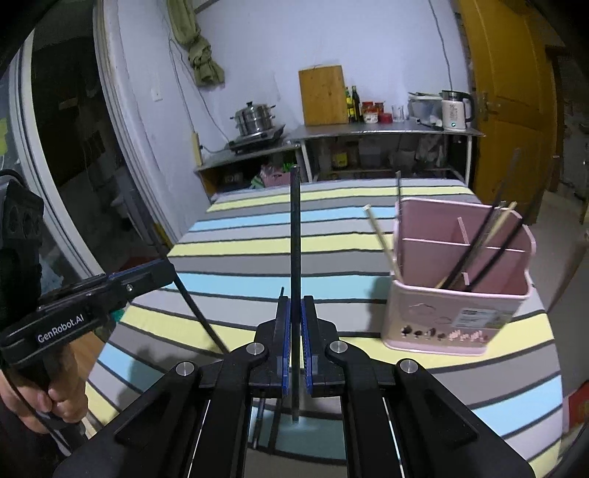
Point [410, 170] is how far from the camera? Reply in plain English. I'd estimate 1.29 meters.
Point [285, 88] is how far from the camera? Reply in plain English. I'd estimate 1.36 meters.
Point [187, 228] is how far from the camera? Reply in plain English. I'd estimate 1.42 meters.
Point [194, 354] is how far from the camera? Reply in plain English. I'd estimate 0.28 meters.
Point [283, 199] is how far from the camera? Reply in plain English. I'd estimate 0.60 meters.
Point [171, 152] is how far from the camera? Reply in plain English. I'd estimate 1.17 meters.
